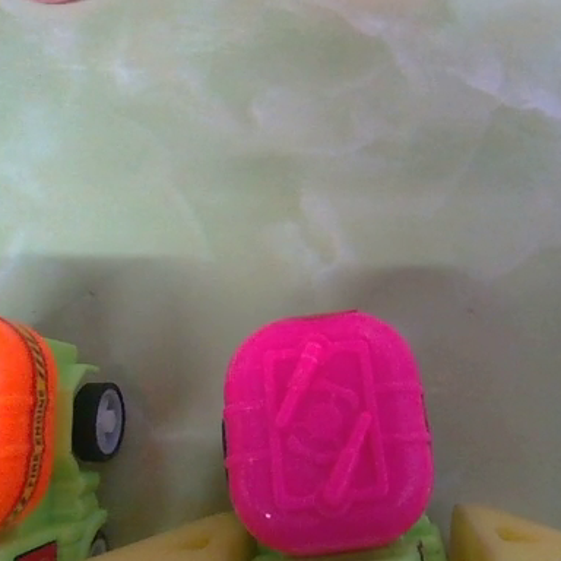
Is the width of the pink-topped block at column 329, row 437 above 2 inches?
no
